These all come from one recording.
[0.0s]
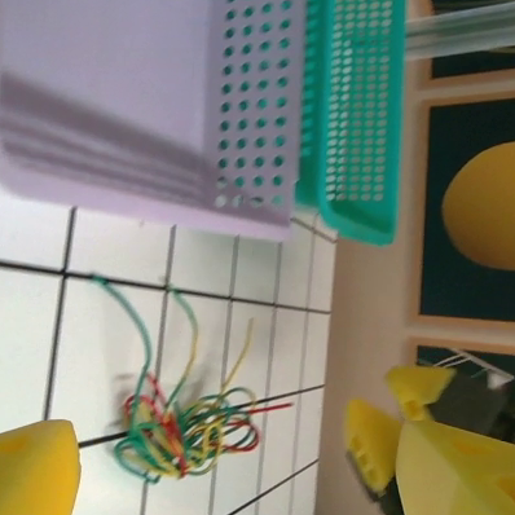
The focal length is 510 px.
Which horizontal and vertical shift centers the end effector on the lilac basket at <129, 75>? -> 67 mm to the left; 31 mm up.
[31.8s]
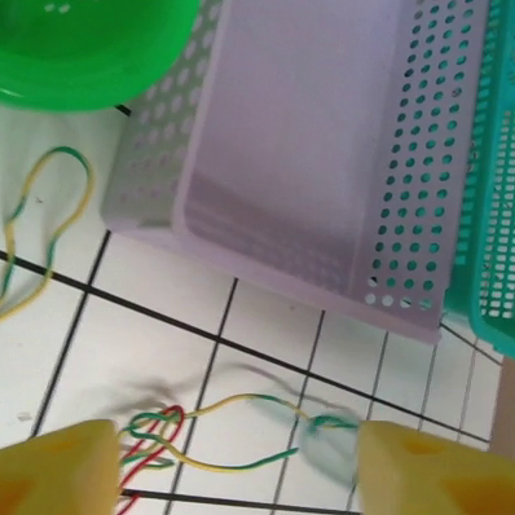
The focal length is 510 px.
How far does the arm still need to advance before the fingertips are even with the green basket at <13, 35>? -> Approx. 186 mm.
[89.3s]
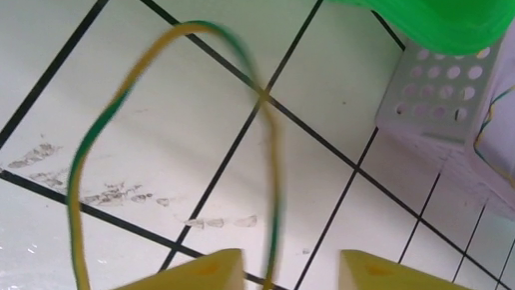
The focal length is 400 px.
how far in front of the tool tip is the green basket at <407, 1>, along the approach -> Approx. 94 mm.
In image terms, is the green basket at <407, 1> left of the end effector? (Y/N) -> N.
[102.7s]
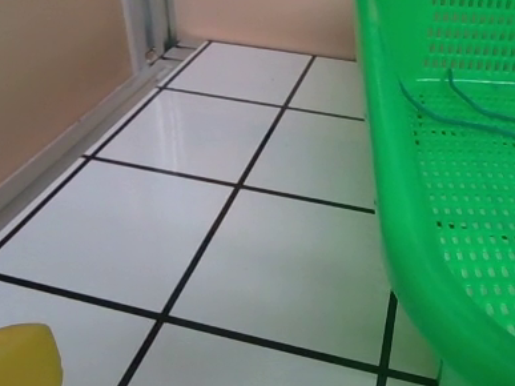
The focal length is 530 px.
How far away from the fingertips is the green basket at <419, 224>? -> Approx. 61 mm.
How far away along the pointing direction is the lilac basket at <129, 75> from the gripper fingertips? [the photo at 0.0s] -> Approx. 275 mm.
